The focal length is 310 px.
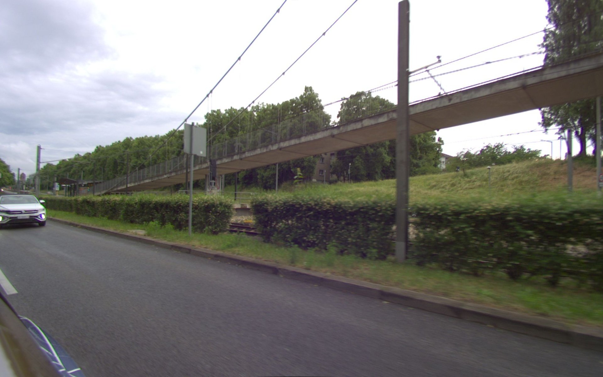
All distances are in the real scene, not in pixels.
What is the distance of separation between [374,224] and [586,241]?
338cm

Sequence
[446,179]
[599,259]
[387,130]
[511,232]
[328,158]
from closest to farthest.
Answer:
[599,259], [511,232], [387,130], [446,179], [328,158]

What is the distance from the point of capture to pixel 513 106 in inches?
463

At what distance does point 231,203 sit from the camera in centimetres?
1077

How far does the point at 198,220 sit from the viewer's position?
11288mm

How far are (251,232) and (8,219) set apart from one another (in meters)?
11.7

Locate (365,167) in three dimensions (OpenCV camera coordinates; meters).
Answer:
(12.38, -3.54, 56.83)

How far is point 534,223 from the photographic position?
16.5 feet

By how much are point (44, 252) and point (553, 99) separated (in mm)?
16321

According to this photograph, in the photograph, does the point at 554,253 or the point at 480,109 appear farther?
the point at 480,109

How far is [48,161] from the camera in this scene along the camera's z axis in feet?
91.8

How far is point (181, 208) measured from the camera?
40.2 ft

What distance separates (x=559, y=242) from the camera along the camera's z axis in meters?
4.87

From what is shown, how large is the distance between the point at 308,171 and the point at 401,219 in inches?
1605

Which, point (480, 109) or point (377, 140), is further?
point (377, 140)

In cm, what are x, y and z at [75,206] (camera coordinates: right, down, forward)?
(-1610, 134, 2275)

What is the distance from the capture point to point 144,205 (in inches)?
555

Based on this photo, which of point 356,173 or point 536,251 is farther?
point 356,173

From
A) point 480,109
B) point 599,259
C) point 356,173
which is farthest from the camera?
point 356,173

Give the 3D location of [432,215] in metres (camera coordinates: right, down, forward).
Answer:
(2.55, 0.51, 5.89)

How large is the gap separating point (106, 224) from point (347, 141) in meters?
11.9

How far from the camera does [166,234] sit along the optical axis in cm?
944

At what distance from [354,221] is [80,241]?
822cm
